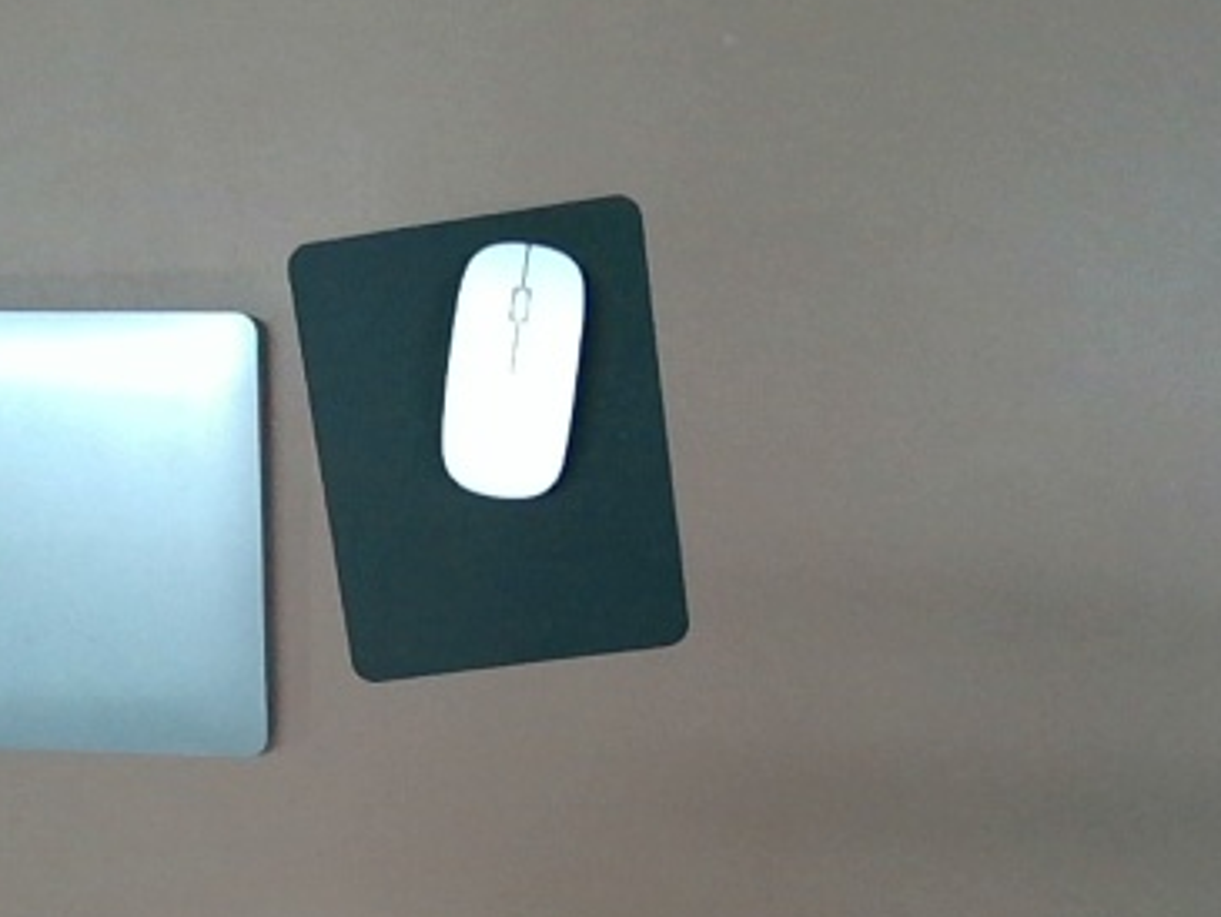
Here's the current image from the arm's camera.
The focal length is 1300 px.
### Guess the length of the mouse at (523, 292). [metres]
0.114

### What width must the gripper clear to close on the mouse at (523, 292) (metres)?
0.057

